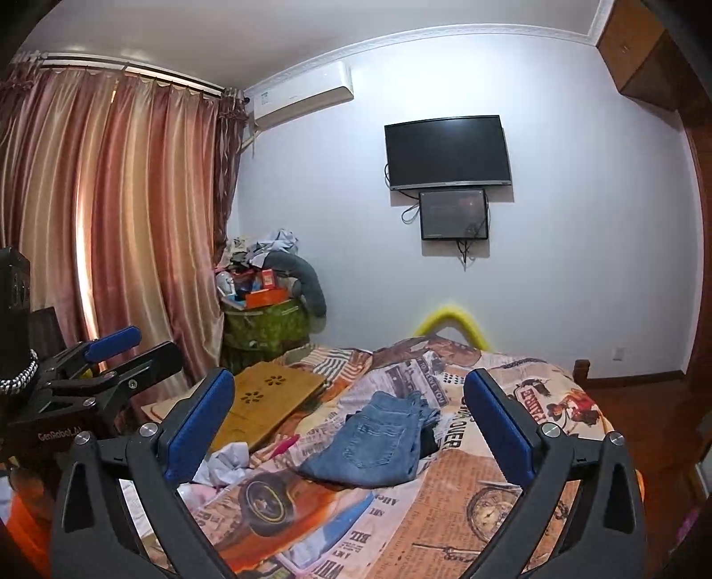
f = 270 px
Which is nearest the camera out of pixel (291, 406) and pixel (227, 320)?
pixel (291, 406)
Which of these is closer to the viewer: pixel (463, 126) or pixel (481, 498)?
pixel (481, 498)
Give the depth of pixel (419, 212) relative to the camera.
~1.53 m
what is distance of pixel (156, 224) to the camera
~1.46 m
